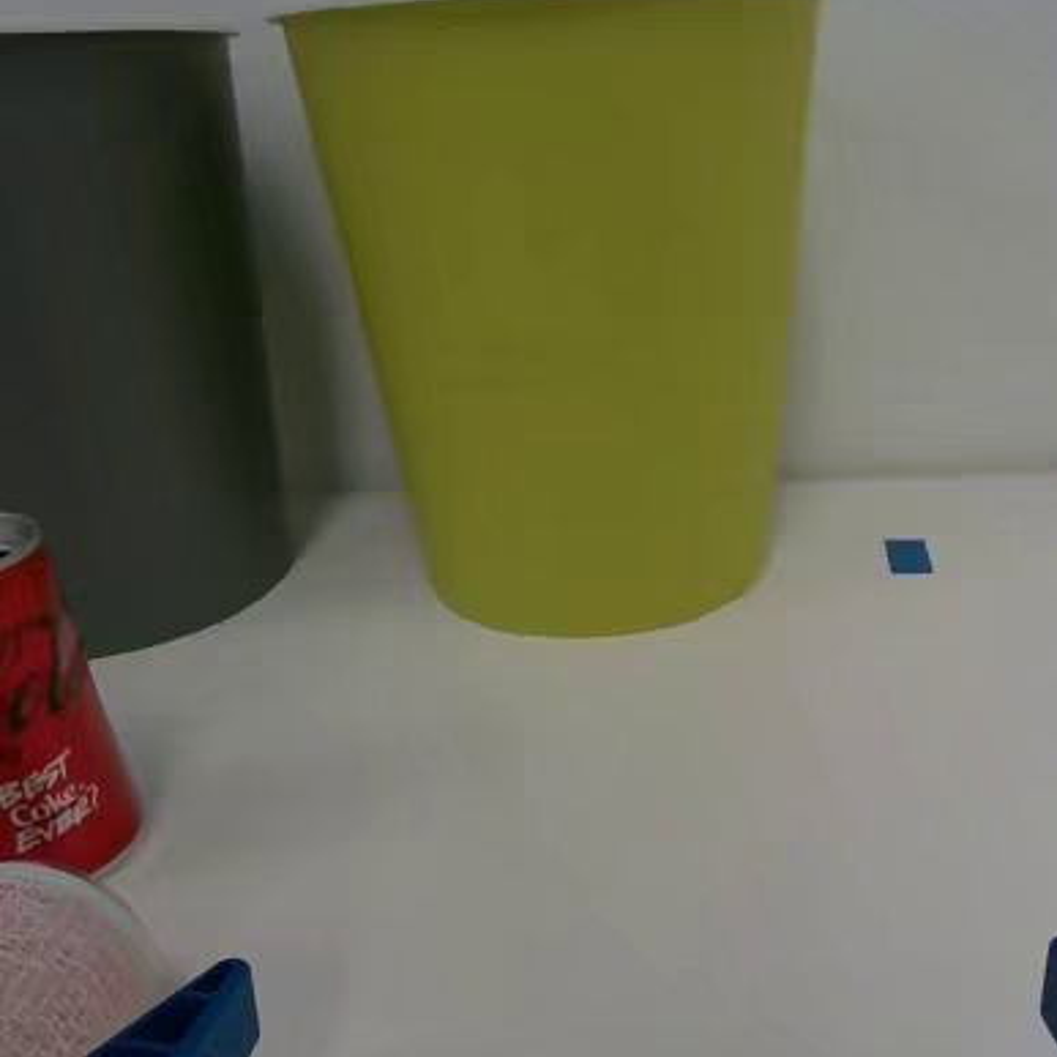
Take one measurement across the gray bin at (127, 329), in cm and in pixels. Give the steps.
Physical size ≈ 22.6 cm
Edges: (84, 33), (160, 640)
Apparent size = sqrt((160 - 84)^2 + (640 - 33)^2) = 612 px
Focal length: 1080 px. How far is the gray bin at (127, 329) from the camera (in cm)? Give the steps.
Depth = focal length * physical size / apparent size = 1080 * 22.6 / 612 = 39.9 cm
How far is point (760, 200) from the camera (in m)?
0.379
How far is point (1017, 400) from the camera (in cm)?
56.4
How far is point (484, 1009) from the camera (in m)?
0.274
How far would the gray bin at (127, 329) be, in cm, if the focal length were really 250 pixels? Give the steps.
Depth = focal length * physical size / apparent size = 250 * 22.6 / 612 = 9.2 cm
